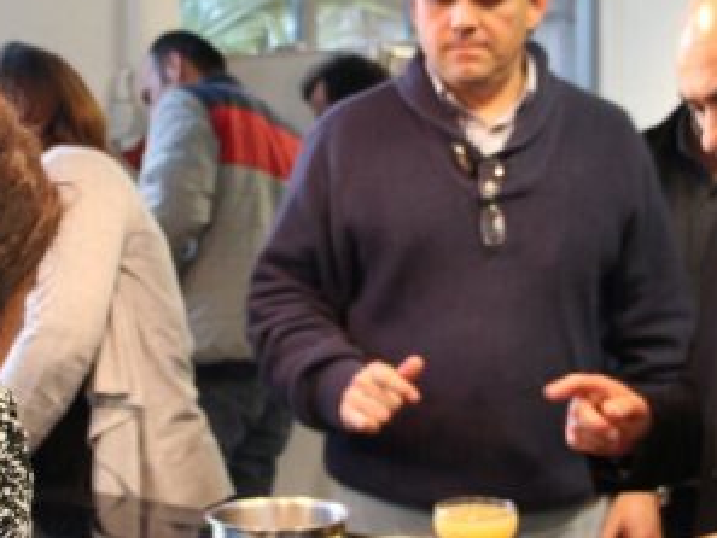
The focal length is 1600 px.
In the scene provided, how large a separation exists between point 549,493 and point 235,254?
5.61ft

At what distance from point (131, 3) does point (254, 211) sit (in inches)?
43.2

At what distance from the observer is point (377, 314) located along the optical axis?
7.87 feet

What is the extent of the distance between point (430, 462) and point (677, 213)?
3.43 ft

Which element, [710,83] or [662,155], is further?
[662,155]

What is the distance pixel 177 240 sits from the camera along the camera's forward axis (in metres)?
3.88

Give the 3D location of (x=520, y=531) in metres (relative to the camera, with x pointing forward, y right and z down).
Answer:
(2.37, 0.24, 0.39)

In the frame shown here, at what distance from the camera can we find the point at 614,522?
2.05 m

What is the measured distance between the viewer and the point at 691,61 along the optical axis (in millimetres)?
1887

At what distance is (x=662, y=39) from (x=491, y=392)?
289 inches

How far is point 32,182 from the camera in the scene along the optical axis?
1.42 meters

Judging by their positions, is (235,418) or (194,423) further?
(235,418)

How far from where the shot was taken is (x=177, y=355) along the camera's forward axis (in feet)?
8.91

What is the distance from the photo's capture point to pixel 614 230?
2426 mm

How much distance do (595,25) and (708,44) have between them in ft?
25.9

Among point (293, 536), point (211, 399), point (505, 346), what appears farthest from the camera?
point (211, 399)

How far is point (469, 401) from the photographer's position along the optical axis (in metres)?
2.33

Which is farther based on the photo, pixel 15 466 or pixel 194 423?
pixel 194 423

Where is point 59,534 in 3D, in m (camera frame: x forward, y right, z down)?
(2.07, -0.39, 0.35)

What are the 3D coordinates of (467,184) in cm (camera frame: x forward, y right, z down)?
(239, 16, -13)

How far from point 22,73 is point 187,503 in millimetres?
772

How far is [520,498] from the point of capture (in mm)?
2347

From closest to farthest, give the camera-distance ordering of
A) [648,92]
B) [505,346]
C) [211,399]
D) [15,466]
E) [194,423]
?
[15,466], [505,346], [194,423], [211,399], [648,92]
